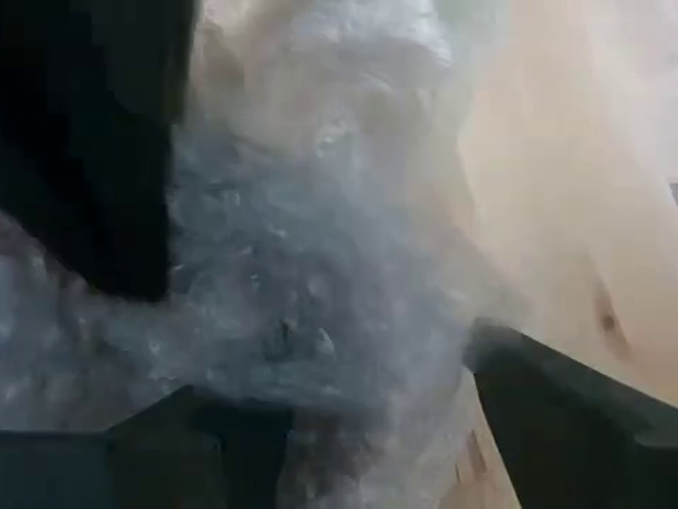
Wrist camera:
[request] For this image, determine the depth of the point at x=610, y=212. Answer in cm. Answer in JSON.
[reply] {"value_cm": 19.8}
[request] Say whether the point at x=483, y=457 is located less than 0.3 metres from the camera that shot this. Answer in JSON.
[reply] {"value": true}
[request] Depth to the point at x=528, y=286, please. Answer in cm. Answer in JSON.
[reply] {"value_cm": 18.8}
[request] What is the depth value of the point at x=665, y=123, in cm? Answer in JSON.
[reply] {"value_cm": 21.2}
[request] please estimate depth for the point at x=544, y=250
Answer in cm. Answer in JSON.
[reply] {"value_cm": 19.3}
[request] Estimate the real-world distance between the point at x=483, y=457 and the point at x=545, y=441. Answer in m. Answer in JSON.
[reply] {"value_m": 0.106}
